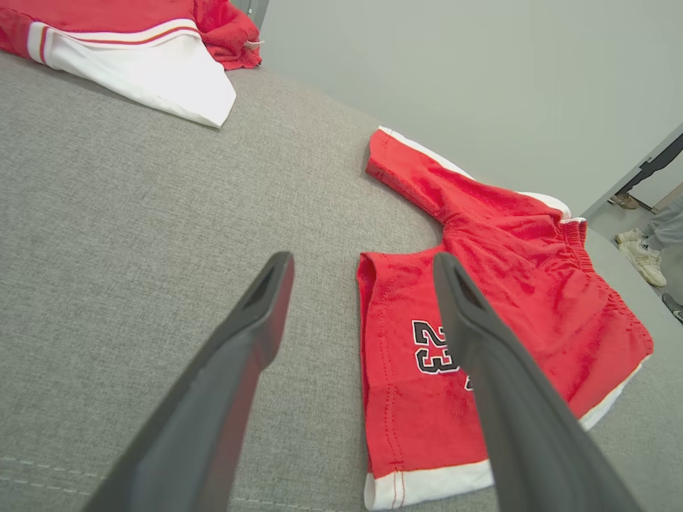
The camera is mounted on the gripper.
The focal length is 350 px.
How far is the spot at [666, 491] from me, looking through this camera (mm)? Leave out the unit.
264

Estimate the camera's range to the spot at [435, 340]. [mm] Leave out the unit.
231

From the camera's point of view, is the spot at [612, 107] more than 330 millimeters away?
Yes.

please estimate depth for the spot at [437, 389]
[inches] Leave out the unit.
8.3

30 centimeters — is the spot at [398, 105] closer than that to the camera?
No.

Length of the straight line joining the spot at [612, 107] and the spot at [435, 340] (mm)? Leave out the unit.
801

